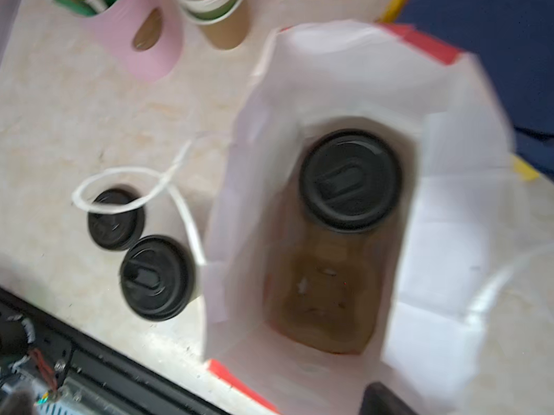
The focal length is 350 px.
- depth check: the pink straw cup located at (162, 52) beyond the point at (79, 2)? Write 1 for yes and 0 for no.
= 1
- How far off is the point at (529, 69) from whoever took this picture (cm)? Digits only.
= 41.1
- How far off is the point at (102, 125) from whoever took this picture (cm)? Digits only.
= 52.4
